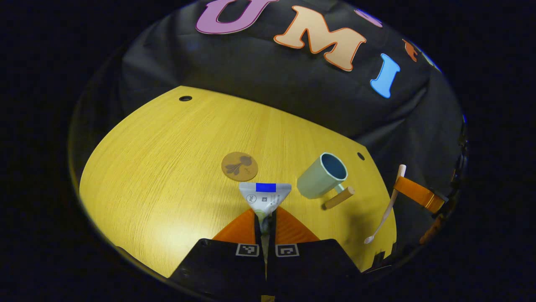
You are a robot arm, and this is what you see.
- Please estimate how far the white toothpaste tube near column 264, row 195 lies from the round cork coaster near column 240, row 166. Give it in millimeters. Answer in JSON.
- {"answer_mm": 168}
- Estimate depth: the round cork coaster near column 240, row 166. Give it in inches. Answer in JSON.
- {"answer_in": 11.2}
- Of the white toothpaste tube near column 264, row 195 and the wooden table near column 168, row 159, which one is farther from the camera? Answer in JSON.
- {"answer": "wooden table"}
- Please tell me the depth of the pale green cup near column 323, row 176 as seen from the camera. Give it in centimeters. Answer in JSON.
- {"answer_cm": 22.7}
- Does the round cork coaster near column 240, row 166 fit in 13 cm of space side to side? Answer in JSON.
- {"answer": true}
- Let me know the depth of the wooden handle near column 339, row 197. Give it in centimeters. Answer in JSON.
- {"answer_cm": 22.4}
